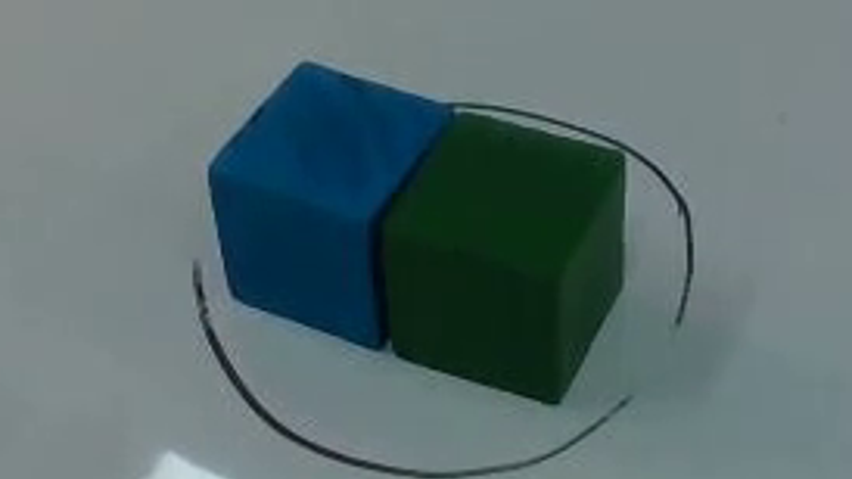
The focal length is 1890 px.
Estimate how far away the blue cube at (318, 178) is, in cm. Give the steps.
Real span ~ 6.7 cm
Edge pixels: (278, 313), (350, 75)
Apparent span = sqrt((350 - 278)**2 + (313 - 75)**2) = 249 px
Distance from the camera = focal length * real span / apparent span = 1890 * 6.7 / 249 = 50.9 cm
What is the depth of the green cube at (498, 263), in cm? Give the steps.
Real span ~ 6.7 cm
Edge pixels: (466, 379), (537, 130)
Apparent span = sqrt((537 - 466)**2 + (379 - 130)**2) = 259 px
Distance from the camera = focal length * real span / apparent span = 1890 * 6.7 / 259 = 48.9 cm
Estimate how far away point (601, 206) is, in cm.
47.7
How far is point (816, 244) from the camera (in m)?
0.533
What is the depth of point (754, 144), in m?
0.561
